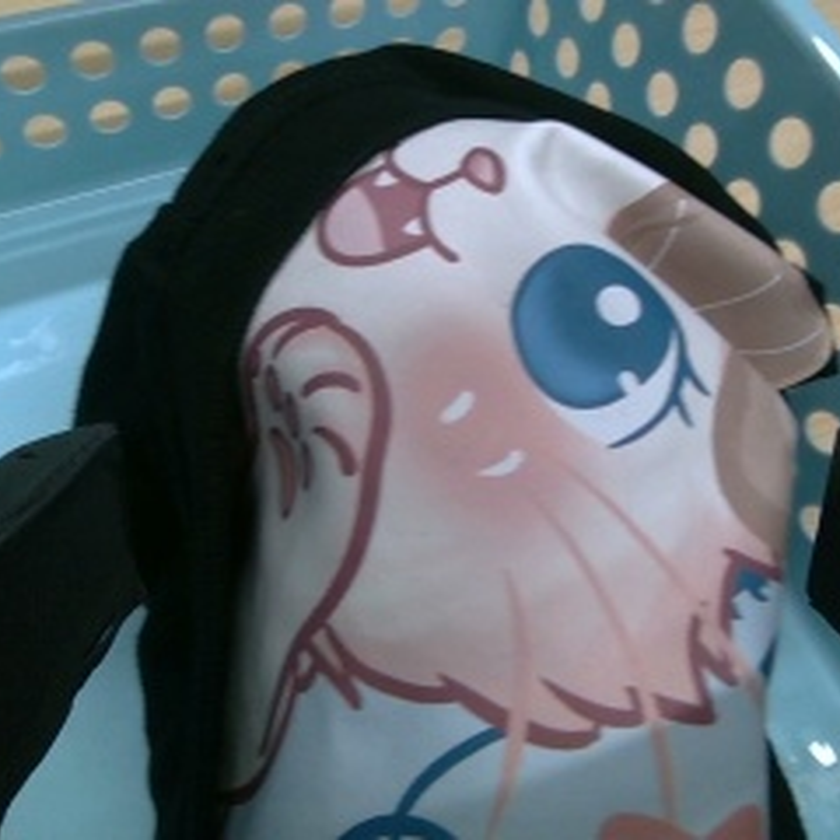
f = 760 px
lens-to-big blue eye distance ... 9 centimeters
the big blue eye physical width ... 2 centimeters
